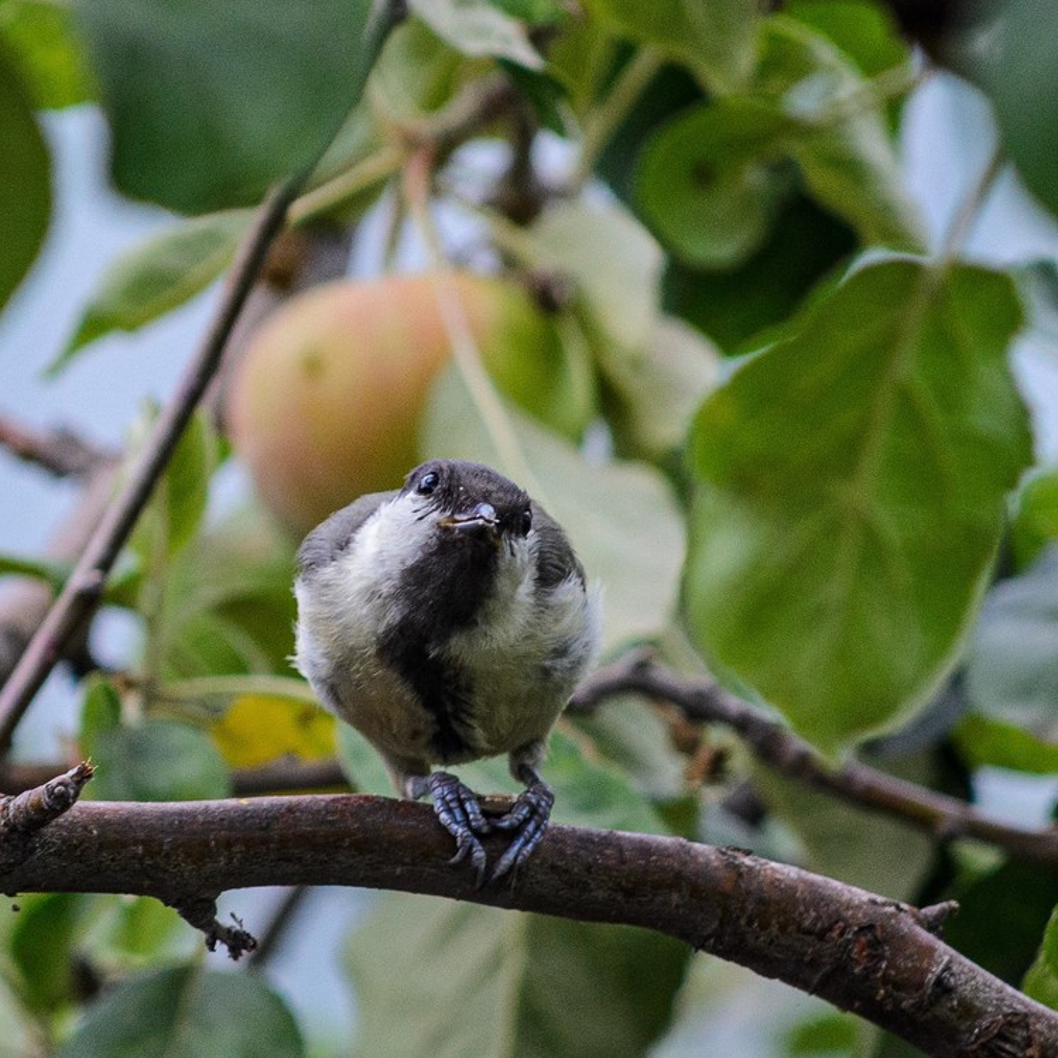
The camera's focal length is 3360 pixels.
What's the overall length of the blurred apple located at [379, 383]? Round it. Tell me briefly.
Roughly 7 cm at its longest.

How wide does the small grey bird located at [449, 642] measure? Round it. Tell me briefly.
About 6 cm across.

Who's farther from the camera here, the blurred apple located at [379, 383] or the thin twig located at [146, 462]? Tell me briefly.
That's the blurred apple.

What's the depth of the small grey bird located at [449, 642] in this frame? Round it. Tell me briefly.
Looks like 63 cm.

